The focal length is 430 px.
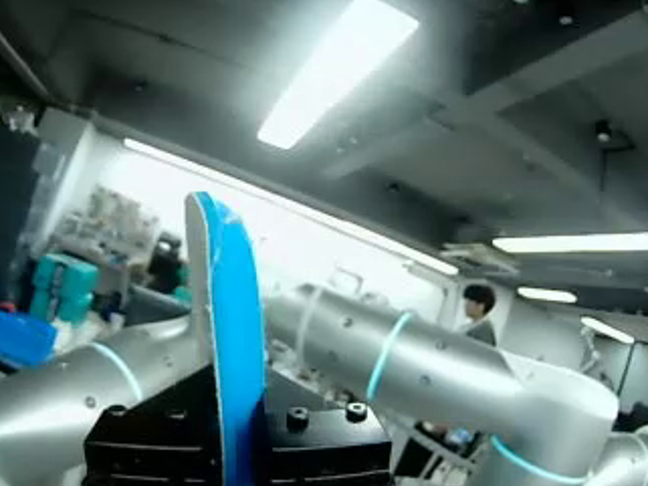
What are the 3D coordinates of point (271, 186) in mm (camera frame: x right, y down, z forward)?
(-538, -584, 4378)

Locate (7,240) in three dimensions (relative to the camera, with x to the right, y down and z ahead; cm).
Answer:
(-126.0, 0.8, 137.4)

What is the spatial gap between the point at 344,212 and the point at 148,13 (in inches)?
110.56

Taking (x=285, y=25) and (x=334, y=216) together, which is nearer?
(x=285, y=25)

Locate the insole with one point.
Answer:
(225, 331)

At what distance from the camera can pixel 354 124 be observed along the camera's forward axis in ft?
11.60

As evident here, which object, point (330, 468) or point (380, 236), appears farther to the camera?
point (380, 236)

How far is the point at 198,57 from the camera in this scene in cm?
312.9

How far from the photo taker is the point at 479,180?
3.79m

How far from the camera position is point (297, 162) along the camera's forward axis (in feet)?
14.71

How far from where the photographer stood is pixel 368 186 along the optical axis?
4.73 metres

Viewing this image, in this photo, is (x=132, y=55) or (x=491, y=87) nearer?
(x=491, y=87)

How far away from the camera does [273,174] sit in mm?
4381

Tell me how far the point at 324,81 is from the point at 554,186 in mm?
2335

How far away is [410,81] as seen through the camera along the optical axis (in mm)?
2523

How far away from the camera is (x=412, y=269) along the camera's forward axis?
200.31 inches

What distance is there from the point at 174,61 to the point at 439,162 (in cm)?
249.0

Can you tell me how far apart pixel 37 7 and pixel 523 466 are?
3.95 m
